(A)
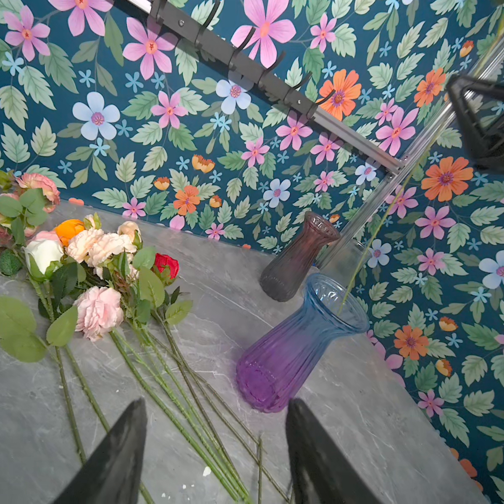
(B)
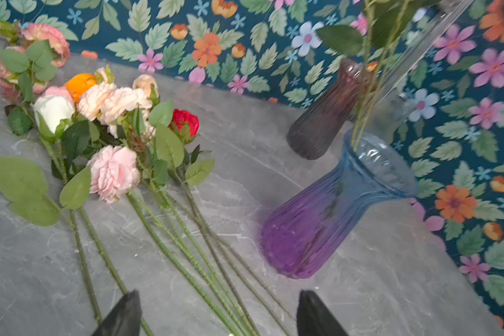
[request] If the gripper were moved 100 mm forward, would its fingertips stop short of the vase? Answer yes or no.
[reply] Yes
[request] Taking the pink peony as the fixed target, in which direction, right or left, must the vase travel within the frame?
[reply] Left
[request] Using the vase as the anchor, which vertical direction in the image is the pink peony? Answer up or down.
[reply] Up
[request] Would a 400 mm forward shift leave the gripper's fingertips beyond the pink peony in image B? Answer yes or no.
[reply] Yes
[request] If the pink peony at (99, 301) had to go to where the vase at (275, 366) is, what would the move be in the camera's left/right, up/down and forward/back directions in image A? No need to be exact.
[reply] 258 mm right, then 97 mm down, then 27 mm forward
